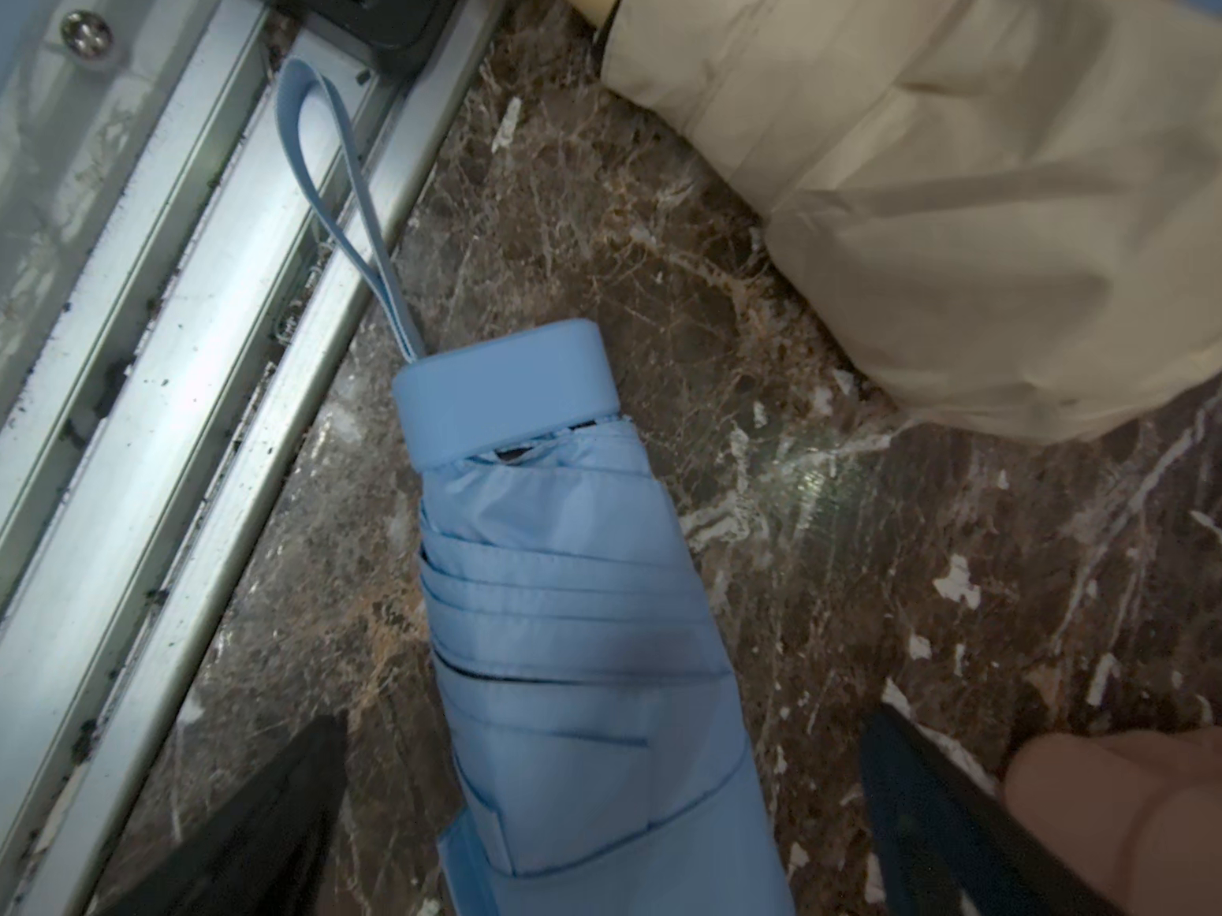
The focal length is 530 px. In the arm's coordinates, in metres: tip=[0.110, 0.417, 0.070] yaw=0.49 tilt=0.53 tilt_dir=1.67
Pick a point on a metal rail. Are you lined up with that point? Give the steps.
Metal rail: at (72, 380)
Spot straight below the gripper: (577, 694)
Offset right in the picture ≈ -0.120 m
Offset up in the picture ≈ 0.065 m
Picture right, in the arm's axes = (cos(yaw), sin(yaw)) = (cos(0.49), sin(0.49)) = (0.882, 0.471)
Picture up, in the arm's axes = (-sin(yaw), cos(yaw)) = (-0.471, 0.882)
Move = offset right × picture right + offset up × picture up = -0.120 × (0.882, 0.471) + 0.065 × (-0.471, 0.882) = (-0.136, 0.001) m
Target = tip + move = (0.110, 0.417) + (-0.136, 0.001) = (-0.026, 0.418) m
Distance to move = √((-0.136)² + 0.001²) = 0.136 m
Lined up (within 0.02 m)? 0.136 ≥ 0.02, so no
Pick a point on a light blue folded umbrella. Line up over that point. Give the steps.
Light blue folded umbrella: at (563, 592)
Spot straight below the gripper: (577, 694)
Offset right in the picture ≈ -0.002 m
Offset up in the picture ≈ 0.019 m
Picture right, in the arm's axes = (cos(yaw), sin(yaw)) = (cos(0.49), sin(0.49)) = (0.882, 0.471)
Picture up, in the arm's axes = (-sin(yaw), cos(yaw)) = (-0.471, 0.882)
Move = offset right × picture right + offset up × picture up = -0.002 × (0.882, 0.471) + 0.019 × (-0.471, 0.882) = (-0.011, 0.016) m
Target = tip + move = (0.110, 0.417) + (-0.011, 0.016) = (0.099, 0.433) m
Distance to move = √((-0.011)² + 0.016²) = 0.019 m
Lined up before moving (within 0.02 m)? 0.019 < 0.02, so yes
